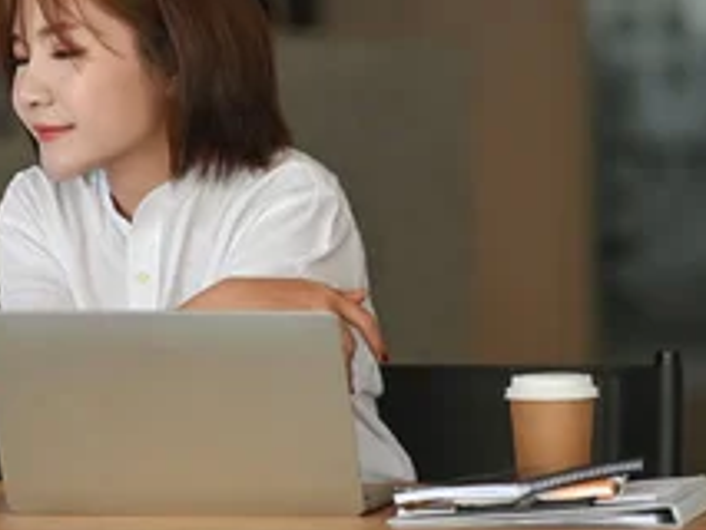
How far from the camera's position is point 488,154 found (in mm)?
18101

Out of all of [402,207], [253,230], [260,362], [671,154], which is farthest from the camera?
[671,154]

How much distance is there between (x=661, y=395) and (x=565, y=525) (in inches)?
46.3

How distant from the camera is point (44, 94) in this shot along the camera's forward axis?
5006 millimetres

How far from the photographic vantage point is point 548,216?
1810 centimetres

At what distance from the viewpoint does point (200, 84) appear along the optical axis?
505 centimetres

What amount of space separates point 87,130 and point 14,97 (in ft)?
0.31

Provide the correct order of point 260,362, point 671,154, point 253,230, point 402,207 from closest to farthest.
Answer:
point 260,362 < point 253,230 < point 402,207 < point 671,154

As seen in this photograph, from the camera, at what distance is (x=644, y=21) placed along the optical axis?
22572 millimetres

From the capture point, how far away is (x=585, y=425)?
185 inches

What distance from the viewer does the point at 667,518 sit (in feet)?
13.7

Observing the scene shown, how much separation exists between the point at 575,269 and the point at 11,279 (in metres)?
12.9

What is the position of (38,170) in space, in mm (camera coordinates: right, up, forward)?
(-299, 90, 5314)

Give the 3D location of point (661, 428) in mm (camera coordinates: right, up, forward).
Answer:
(292, -156, 5332)

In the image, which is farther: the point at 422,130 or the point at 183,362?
the point at 422,130

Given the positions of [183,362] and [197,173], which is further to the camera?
[197,173]

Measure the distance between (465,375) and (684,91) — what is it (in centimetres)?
1701

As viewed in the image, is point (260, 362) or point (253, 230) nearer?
point (260, 362)

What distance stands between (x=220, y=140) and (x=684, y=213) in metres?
17.5

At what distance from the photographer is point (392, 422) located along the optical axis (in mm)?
5534

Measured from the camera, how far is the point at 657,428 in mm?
5338

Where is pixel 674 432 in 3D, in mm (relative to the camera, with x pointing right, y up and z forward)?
(305, -159, 5335)

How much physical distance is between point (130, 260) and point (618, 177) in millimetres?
17498
